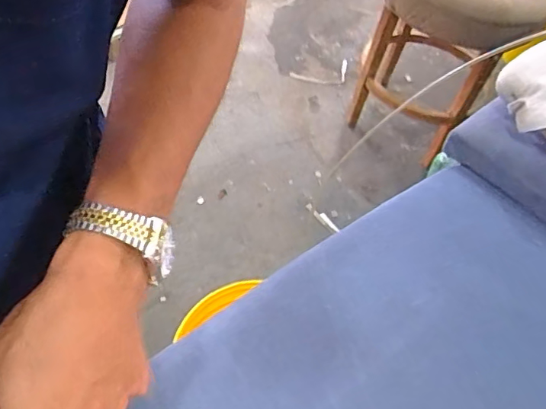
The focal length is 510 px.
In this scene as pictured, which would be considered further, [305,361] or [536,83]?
[536,83]

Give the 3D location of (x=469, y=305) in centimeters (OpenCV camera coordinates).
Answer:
(20.9, 10.7, 57.5)

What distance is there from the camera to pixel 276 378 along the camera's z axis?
0.49m

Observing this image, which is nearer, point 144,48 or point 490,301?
point 144,48

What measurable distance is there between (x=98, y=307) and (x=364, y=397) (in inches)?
12.24

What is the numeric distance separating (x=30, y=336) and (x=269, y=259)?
121.6 cm

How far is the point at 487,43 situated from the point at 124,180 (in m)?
1.32

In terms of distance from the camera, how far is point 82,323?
0.852 ft

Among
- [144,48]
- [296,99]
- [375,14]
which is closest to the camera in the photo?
[144,48]

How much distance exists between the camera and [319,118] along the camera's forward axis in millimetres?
1856

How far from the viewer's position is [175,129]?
302 mm

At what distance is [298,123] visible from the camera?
1818 millimetres

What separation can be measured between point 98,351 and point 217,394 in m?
0.23

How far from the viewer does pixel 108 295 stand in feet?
0.88

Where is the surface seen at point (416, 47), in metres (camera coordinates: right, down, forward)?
(0.623, -0.692, 2.231)

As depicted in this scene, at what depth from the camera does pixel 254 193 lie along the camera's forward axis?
1.61m

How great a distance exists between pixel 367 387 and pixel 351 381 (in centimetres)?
1.5

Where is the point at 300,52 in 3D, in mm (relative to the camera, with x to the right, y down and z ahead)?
(116, -664, 2171)

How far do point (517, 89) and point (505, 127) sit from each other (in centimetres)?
5.1

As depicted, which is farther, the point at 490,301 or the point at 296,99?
the point at 296,99

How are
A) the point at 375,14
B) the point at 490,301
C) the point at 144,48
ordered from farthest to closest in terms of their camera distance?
the point at 375,14 → the point at 490,301 → the point at 144,48

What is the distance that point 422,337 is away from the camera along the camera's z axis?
53.7 cm

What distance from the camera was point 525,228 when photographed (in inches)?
25.03
